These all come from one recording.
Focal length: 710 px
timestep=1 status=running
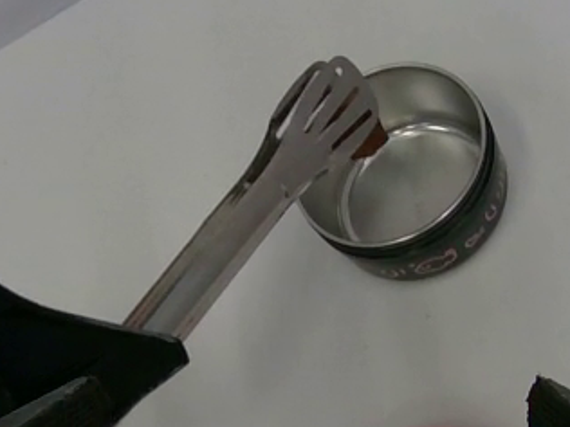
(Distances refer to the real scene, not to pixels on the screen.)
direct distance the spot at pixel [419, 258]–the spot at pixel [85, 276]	29.6 cm.
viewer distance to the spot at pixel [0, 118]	73.0 cm.
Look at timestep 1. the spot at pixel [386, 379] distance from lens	41.3 cm.
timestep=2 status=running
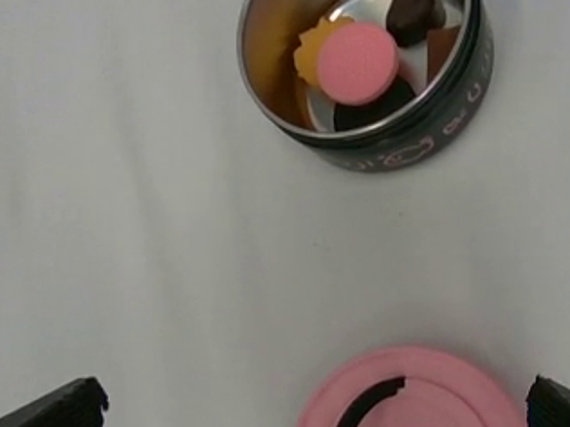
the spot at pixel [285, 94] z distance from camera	38.5 cm.
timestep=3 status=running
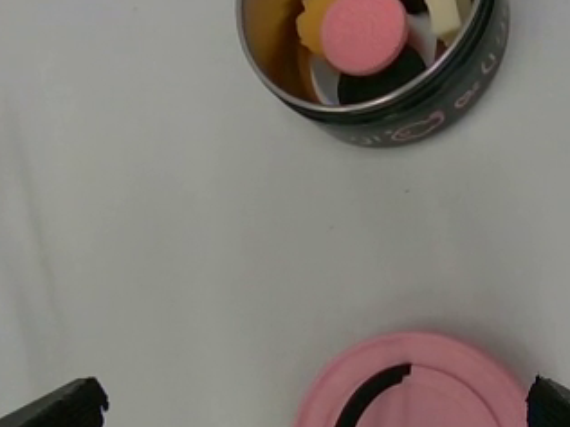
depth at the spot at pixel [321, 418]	33.4 cm.
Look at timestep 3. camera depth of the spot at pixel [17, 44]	50.7 cm.
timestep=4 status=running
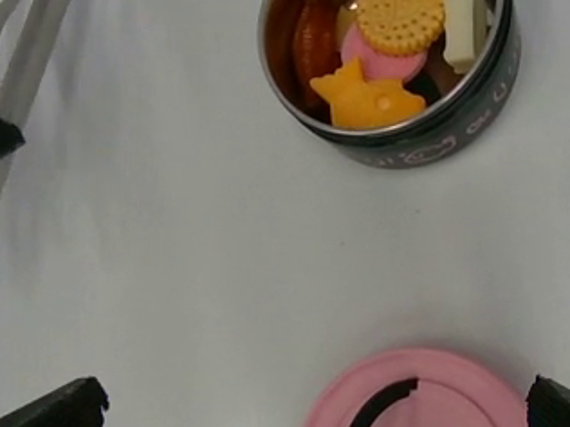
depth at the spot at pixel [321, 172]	39.6 cm.
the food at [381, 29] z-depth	35.4 cm.
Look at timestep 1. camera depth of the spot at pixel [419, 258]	39.8 cm.
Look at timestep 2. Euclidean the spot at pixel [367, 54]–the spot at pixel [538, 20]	8.9 cm.
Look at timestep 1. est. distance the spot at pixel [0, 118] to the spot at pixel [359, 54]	39.1 cm.
